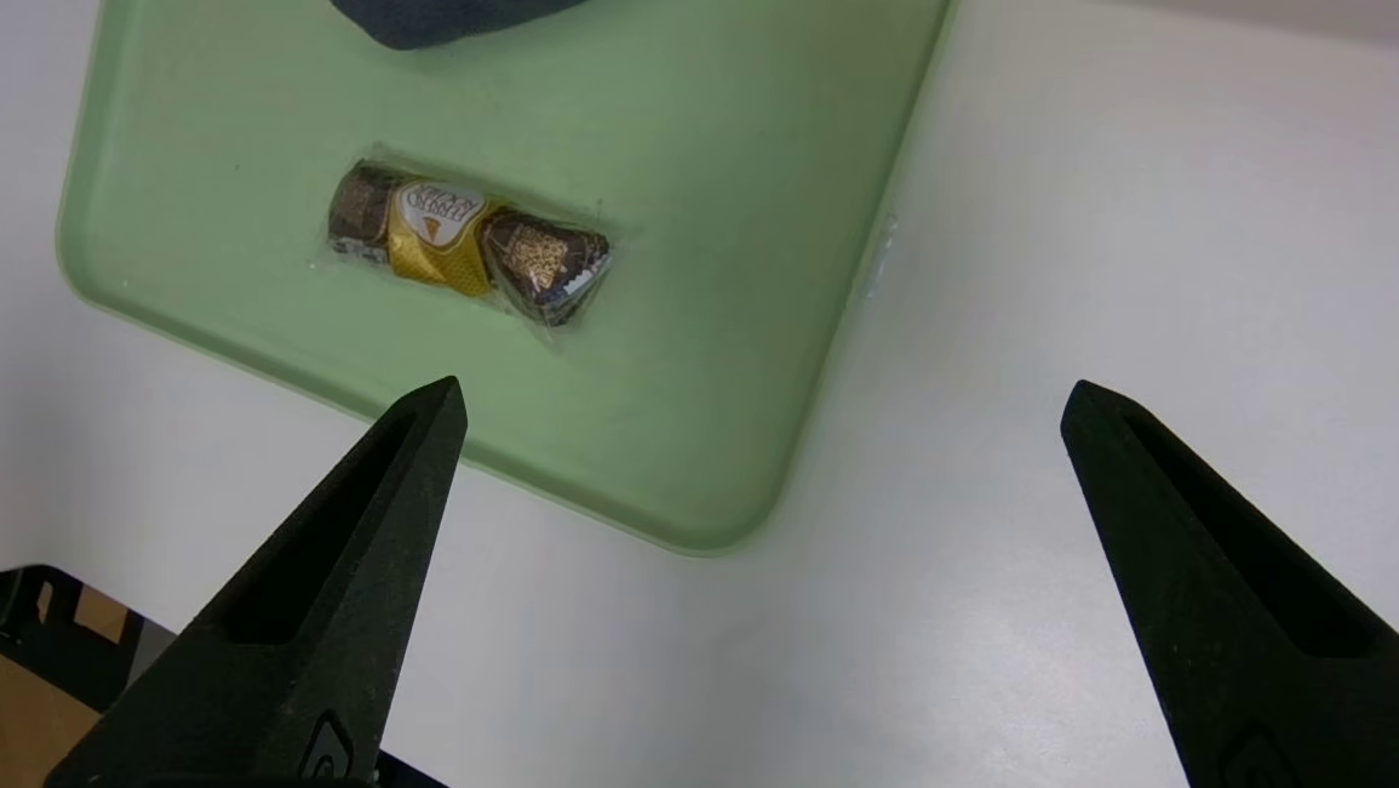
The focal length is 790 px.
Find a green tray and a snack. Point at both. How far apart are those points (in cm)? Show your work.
Green tray: pixel (689, 116), depth: about 30.1 cm
Snack: pixel (414, 222), depth: about 29.6 cm
Gap in the image plane: about 11.2 cm
Depth gap = 30.1 - 29.6 = 0.5 cm
Straight-line distance = sqrt(gap in the image plane^2 + depth gap^2) = sqrt(11.2^2 + 0.5^2) = 11.2 cm
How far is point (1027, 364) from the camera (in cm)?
27.1
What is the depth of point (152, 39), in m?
0.374
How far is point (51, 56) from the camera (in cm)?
39.4
